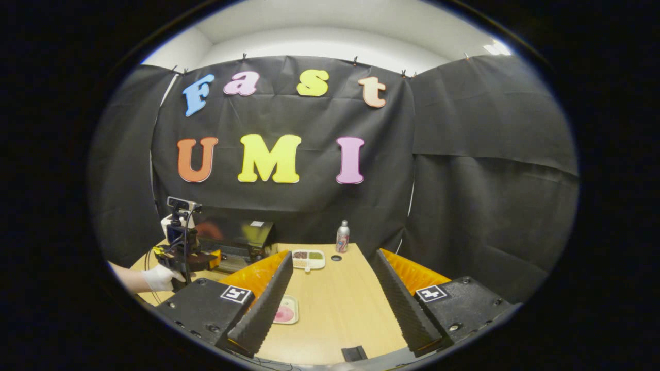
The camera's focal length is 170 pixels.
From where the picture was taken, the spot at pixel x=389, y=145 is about 983 millimeters away.
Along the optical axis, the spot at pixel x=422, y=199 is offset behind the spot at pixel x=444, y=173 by 165 millimeters.
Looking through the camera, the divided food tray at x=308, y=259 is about 682 millimeters away.
